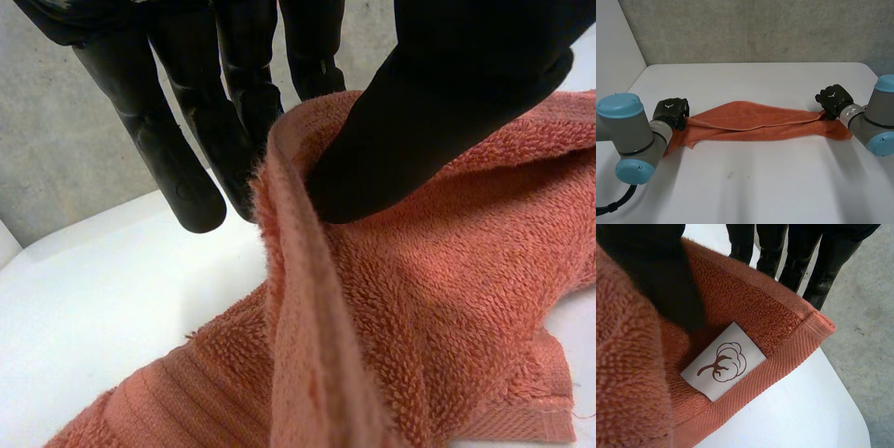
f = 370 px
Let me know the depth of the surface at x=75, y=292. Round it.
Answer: 14 in.
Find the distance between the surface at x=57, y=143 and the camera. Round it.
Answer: 22 in.
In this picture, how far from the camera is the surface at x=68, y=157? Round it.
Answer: 22 in.
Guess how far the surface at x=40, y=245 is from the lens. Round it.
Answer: 22 in.
